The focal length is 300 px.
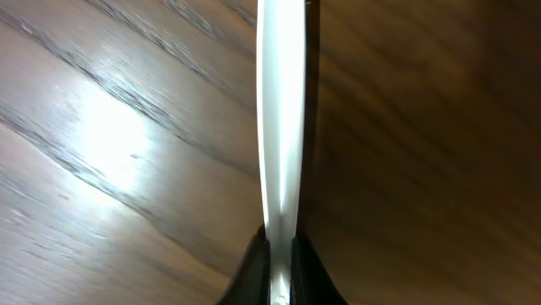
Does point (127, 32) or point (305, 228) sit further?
point (305, 228)

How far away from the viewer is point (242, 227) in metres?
0.10

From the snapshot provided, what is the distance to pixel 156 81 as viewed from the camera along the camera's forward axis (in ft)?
0.26

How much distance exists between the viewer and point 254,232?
0.10m

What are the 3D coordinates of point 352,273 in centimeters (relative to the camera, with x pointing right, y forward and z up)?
(2.9, 10.3, -4.2)

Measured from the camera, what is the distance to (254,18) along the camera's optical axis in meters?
0.07

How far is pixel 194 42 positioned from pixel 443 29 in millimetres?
61

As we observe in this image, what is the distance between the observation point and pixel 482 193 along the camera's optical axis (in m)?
0.09

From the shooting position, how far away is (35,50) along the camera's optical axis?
0.08 metres

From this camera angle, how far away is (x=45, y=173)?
91mm

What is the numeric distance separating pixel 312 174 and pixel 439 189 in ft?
0.13

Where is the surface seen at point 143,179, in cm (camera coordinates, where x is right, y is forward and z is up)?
(-3.9, 9.1, -0.8)

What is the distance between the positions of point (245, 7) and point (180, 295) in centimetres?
10.0

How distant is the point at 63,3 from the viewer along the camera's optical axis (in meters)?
0.07

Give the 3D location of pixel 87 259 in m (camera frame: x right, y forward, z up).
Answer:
(-0.064, 0.105, -0.037)

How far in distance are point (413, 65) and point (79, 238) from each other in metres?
0.12

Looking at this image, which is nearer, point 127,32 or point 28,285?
point 127,32

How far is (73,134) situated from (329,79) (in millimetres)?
74

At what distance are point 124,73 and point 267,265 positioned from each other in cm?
6.3

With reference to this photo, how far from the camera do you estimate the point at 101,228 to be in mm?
99

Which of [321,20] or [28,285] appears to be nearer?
[321,20]
